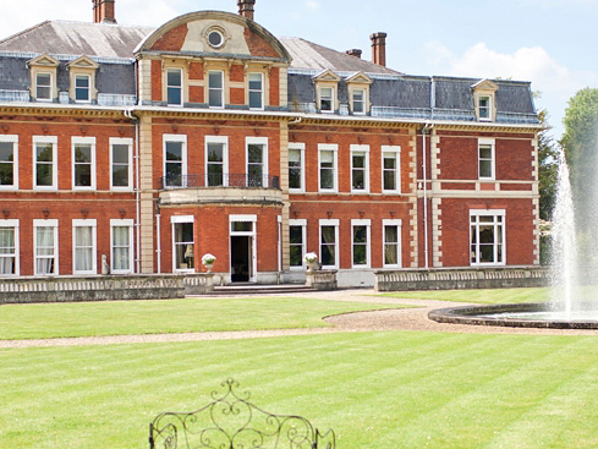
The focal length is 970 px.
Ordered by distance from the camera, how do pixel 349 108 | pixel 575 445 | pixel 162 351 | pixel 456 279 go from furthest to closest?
pixel 349 108 > pixel 456 279 > pixel 162 351 > pixel 575 445

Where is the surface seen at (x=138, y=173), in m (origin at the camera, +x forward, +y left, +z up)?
(41.47, 6.84, 2.19)

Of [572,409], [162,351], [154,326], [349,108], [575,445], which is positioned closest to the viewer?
[575,445]

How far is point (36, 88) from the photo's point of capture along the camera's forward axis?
132 feet

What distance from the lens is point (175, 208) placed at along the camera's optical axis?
4112cm

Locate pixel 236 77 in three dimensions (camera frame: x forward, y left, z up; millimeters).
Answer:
(42412, 2719, 6401)

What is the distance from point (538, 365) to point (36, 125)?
99.2ft

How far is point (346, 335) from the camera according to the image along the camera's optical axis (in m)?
19.1

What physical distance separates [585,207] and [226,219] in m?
36.7

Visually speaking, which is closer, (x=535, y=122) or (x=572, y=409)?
(x=572, y=409)

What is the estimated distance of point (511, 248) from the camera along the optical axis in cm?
4849

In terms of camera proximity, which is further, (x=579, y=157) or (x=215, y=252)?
(x=579, y=157)

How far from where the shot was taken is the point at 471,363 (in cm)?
1440

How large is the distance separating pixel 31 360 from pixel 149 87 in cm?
2660

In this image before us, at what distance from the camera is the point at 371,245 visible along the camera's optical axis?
45838mm

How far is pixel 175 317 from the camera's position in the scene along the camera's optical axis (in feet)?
80.7

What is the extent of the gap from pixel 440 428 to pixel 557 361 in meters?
5.50

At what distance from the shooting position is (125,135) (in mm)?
41409

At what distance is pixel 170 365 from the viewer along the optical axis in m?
14.7

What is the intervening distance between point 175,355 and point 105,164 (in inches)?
1034

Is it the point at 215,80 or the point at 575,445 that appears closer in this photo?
the point at 575,445

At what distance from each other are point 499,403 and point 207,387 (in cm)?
375

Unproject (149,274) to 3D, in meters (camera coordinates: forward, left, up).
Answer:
(37.40, 5.75, -1.94)
